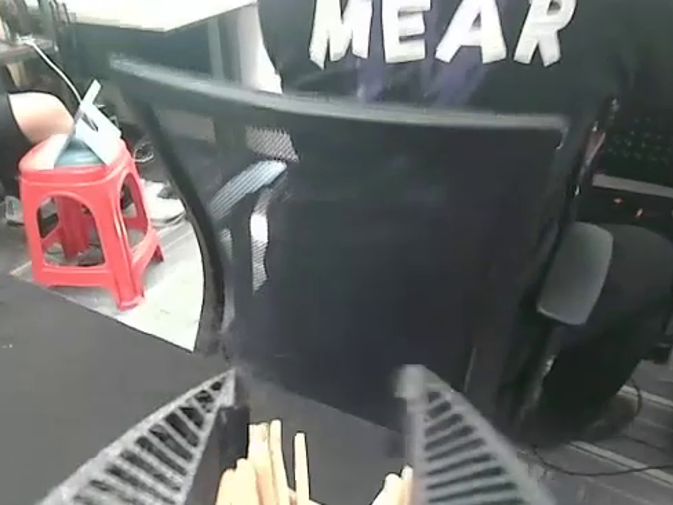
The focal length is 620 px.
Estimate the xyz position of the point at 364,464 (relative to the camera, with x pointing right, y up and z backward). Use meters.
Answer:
(0.021, -0.157, -0.463)

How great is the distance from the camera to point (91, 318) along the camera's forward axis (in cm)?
59.1

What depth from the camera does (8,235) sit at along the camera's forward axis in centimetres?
171.6

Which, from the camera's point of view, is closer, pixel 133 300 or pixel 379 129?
pixel 379 129

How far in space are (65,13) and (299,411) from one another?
4.529ft

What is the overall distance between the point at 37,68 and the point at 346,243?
50.18 inches

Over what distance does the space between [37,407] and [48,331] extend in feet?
0.31

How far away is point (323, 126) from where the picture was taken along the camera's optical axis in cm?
55.1

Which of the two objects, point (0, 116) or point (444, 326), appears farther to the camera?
point (0, 116)

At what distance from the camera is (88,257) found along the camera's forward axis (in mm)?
1558

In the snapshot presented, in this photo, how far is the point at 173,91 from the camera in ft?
1.93

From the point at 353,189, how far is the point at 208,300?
0.30 meters

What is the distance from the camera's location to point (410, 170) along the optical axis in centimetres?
57.3

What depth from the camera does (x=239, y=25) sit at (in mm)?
1702

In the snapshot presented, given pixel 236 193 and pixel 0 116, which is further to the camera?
pixel 0 116

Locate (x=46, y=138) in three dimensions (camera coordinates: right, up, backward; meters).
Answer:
(-0.660, 0.259, -1.392)

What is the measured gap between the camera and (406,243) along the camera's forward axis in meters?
0.63

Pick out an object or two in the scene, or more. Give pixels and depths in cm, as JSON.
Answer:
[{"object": "black chair", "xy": [408, 225], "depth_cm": 61.3}]
